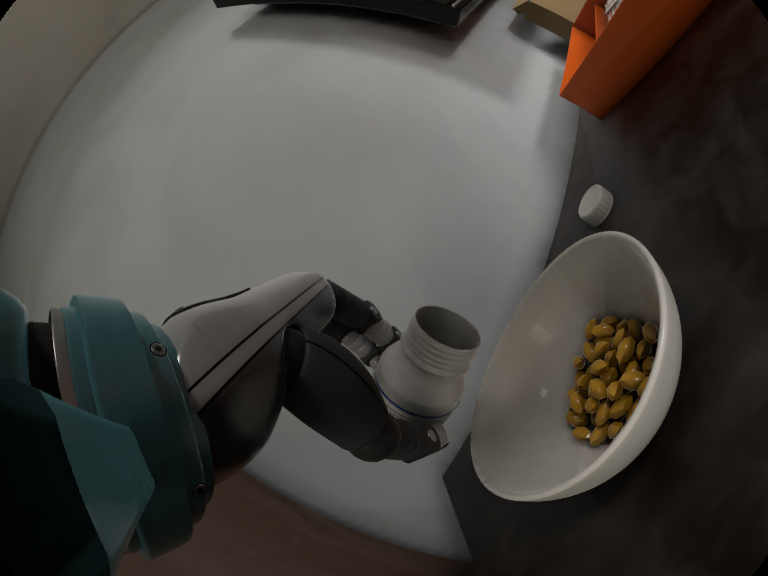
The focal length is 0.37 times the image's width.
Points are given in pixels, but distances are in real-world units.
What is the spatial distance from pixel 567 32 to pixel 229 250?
806mm

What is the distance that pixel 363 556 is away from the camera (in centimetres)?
23.4

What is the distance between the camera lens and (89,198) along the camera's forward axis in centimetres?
38.7

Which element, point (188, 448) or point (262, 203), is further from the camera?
point (262, 203)

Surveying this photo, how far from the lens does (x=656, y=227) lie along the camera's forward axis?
0.137m

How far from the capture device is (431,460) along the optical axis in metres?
0.311

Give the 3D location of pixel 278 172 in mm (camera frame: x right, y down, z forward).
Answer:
(-155, -170, 371)

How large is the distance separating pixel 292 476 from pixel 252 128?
21.21 inches

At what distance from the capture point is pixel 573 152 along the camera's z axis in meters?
0.372

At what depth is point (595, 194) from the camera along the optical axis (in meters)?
0.221

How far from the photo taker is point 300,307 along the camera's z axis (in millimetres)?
98

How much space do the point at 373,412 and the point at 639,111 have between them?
38.3 centimetres

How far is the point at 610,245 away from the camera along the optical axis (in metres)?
0.116

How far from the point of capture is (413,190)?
1.187 feet

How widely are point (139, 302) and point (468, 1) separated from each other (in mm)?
775

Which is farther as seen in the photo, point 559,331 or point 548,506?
point 559,331

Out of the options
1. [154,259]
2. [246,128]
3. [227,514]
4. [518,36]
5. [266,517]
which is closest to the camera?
[227,514]

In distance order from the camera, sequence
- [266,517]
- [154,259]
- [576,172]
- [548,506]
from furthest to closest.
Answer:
[154,259], [576,172], [266,517], [548,506]

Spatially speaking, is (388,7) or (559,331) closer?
(559,331)

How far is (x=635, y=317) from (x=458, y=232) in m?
0.255

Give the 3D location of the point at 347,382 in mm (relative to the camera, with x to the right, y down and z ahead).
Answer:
(-11, 29, 84)

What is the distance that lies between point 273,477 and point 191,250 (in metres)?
0.352

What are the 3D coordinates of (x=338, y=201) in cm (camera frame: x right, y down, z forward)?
(-6.1, -11.6, 36.1)
